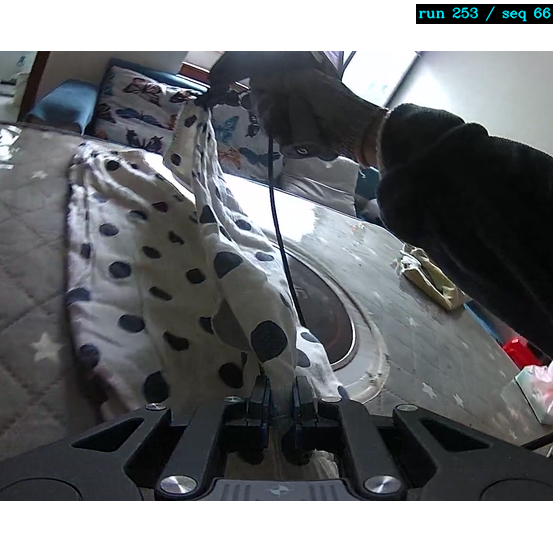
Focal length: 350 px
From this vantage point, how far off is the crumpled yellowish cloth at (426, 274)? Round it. The crumpled yellowish cloth at (426, 274) lies at roughly 71 centimeters from the camera.
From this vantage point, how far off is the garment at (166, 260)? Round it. In camera coordinates, the garment at (166, 260) has a depth of 33 centimeters.
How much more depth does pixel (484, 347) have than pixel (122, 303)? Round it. The depth offset of pixel (484, 347) relative to pixel (122, 303) is 36 centimeters.
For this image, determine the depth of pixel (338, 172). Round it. The camera is separated from pixel (338, 172) by 223 centimeters.
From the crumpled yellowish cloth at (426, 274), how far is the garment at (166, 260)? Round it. The segment joining the crumpled yellowish cloth at (426, 274) and the garment at (166, 260) has a length of 58 centimeters.
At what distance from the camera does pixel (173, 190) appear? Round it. The range from the camera to pixel (173, 190) is 44 centimeters.
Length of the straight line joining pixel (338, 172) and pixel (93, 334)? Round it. The actual distance between pixel (338, 172) and pixel (93, 334) is close to 221 centimeters.
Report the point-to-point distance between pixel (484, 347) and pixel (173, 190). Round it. The distance separating pixel (484, 347) and pixel (173, 190) is roughly 64 centimeters.
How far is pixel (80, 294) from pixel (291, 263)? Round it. A string stretched from pixel (80, 294) to pixel (291, 263) would measure 29 centimeters.
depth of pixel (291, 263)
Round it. The camera sees pixel (291, 263) at a depth of 47 centimeters.
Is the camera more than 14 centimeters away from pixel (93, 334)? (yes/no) yes
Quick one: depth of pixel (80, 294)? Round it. Pixel (80, 294) appears at a camera distance of 24 centimeters.
